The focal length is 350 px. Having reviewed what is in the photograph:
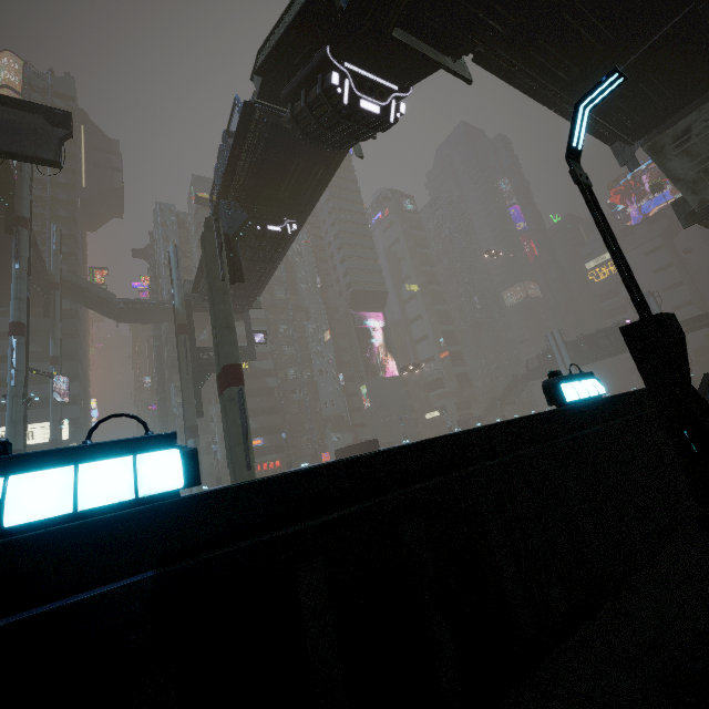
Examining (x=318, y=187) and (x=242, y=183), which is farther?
(x=318, y=187)

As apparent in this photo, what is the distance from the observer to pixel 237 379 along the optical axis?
15984 mm

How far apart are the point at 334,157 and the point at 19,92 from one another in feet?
210

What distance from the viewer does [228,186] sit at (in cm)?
2014

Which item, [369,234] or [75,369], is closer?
[75,369]

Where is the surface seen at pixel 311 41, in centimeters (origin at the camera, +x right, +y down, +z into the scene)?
(-144, -1055, 1195)

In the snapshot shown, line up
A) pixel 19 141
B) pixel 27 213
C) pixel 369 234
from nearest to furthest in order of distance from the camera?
pixel 19 141, pixel 27 213, pixel 369 234

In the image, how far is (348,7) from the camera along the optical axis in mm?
9656

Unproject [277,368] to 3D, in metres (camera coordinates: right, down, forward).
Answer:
(-12.86, 2.31, 59.22)

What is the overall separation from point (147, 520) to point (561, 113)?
2182cm

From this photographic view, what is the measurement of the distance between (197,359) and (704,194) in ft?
123

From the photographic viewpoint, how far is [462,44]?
1185 centimetres

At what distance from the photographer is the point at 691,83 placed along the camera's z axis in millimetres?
15578

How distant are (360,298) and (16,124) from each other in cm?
5896

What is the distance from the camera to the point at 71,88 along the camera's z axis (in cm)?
5925

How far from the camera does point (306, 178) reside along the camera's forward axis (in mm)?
19828

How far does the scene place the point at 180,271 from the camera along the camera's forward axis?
32656mm

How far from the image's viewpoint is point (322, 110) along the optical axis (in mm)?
13188

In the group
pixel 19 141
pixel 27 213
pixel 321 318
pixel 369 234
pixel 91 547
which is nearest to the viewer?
pixel 91 547

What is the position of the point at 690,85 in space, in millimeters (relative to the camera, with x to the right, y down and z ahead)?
(14871, -11882, 15680)

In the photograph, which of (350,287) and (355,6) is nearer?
(355,6)

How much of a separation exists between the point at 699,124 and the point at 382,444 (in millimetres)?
57012

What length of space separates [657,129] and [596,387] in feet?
73.3
